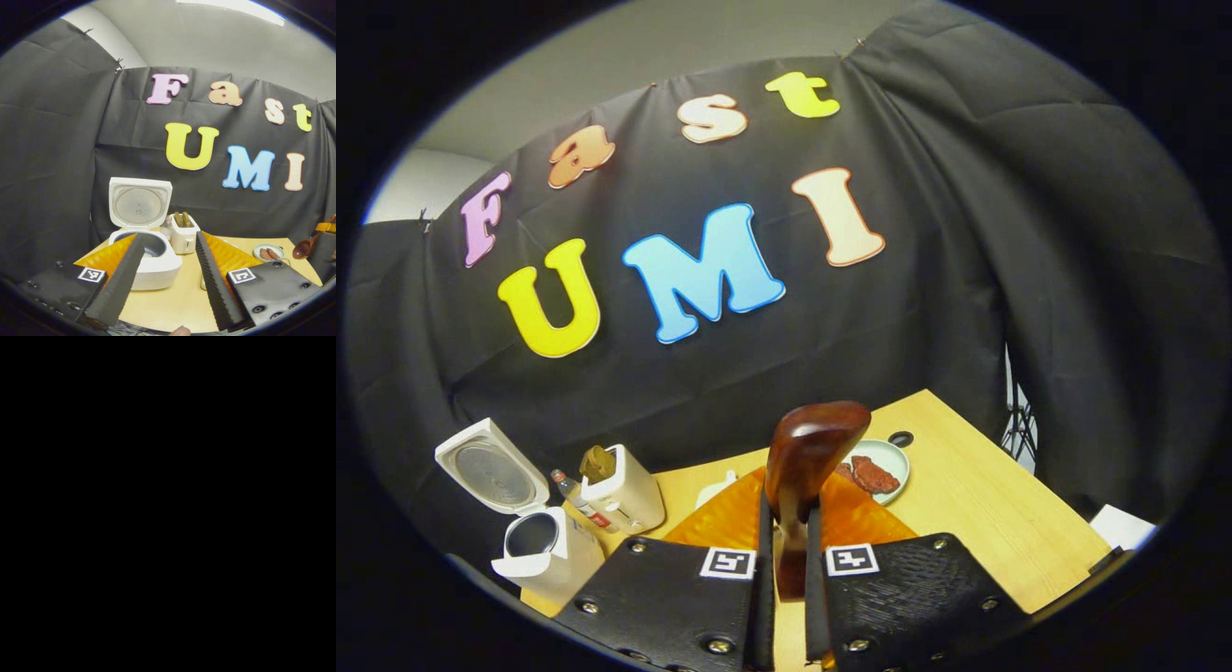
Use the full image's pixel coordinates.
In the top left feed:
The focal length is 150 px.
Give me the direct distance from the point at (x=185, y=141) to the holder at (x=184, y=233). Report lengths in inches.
27.5 inches.
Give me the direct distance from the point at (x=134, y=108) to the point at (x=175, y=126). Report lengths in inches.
16.0 inches.
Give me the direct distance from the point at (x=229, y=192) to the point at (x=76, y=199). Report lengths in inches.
44.0 inches.
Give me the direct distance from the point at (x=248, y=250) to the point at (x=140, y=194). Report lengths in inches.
31.0 inches.
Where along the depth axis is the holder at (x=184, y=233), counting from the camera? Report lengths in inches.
27.0 inches.
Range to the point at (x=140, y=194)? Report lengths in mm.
626 millimeters.
